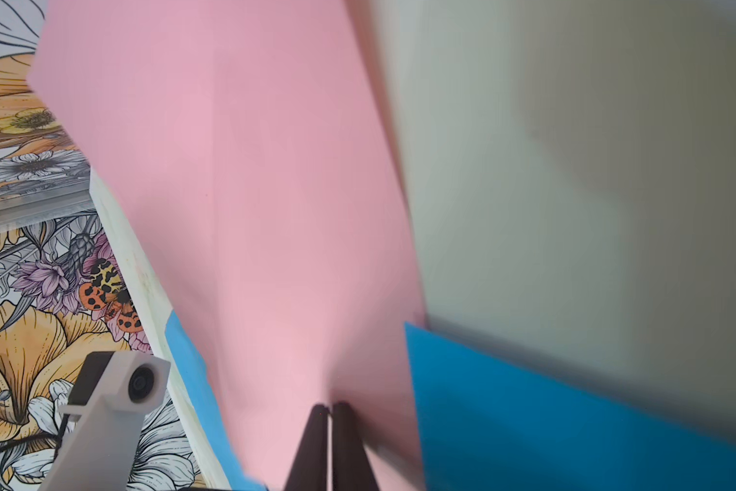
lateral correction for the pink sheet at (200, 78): left
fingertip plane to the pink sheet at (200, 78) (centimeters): 2.3
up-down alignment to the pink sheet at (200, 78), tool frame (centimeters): 8.3 up
